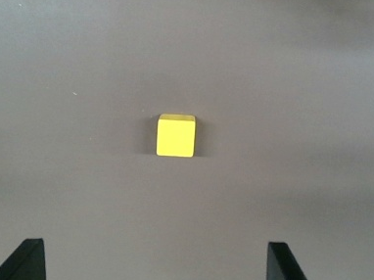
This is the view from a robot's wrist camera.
After going 10cm forward, am I still short of the block at pixel [175, 135]? Answer: yes
how much do we shift the wrist sideways to center the fingers on the block at pixel [175, 135]
Reply in plain English. Answer: Probably 0.1cm to the right.
